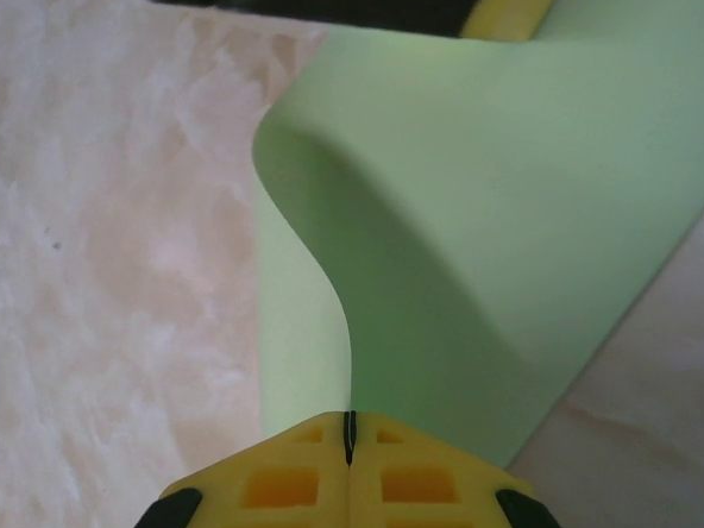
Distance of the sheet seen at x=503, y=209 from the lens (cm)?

Around 10.4 cm.

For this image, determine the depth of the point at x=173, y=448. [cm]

Around 14.5 cm.

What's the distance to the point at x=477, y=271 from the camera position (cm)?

Around 10.5 cm.

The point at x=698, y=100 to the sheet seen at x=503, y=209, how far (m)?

Around 0.041 m.

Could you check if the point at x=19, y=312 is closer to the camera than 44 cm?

Yes.

